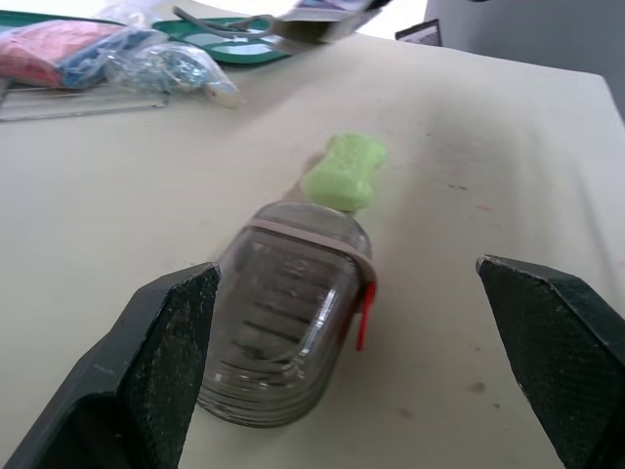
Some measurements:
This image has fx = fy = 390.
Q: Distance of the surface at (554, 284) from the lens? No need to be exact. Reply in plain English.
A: Maybe 7 cm.
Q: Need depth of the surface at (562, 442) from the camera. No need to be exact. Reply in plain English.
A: The surface at (562, 442) sits about 7 cm away.
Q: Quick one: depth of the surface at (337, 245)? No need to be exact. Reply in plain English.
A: About 17 cm from the camera.
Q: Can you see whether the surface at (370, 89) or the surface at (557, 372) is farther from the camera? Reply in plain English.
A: Farther: the surface at (370, 89)
